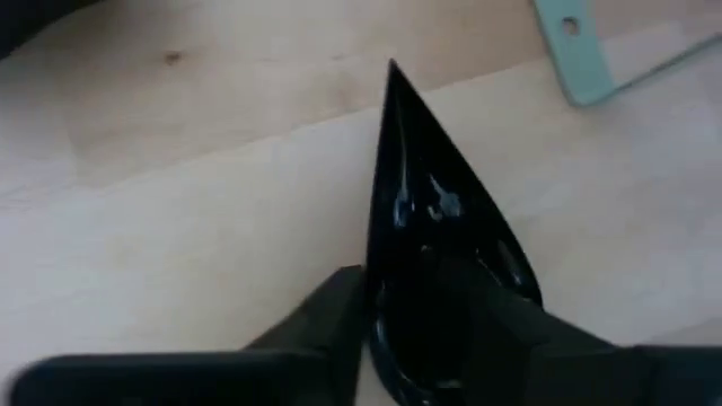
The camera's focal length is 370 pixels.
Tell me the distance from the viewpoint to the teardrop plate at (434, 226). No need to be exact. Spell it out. ten centimetres
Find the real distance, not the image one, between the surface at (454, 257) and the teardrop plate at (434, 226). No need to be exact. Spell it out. one centimetre
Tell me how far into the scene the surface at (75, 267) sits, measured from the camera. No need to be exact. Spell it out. ten centimetres
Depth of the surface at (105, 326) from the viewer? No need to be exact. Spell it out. ten centimetres
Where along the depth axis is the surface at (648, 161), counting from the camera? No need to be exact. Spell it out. eleven centimetres
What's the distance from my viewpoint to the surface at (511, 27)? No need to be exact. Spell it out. ten centimetres
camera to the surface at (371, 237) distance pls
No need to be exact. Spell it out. ten centimetres
